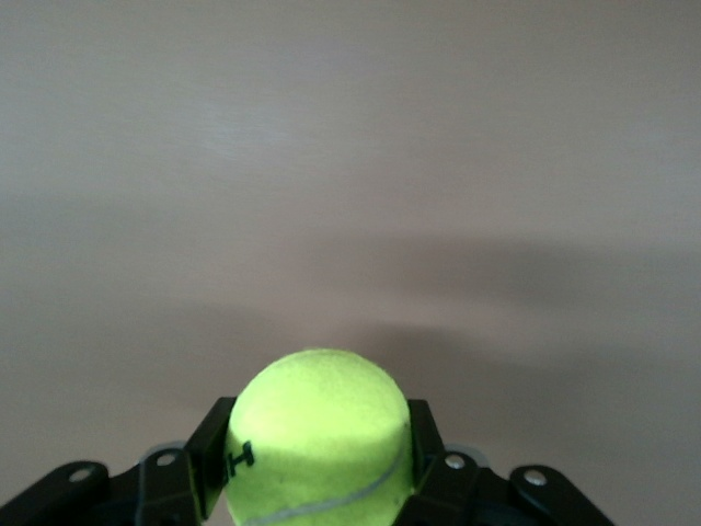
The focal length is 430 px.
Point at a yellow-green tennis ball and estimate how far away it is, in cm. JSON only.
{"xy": [318, 452], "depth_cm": 11.4}
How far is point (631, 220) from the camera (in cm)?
20.9
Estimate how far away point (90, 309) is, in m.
0.24
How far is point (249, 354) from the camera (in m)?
0.24
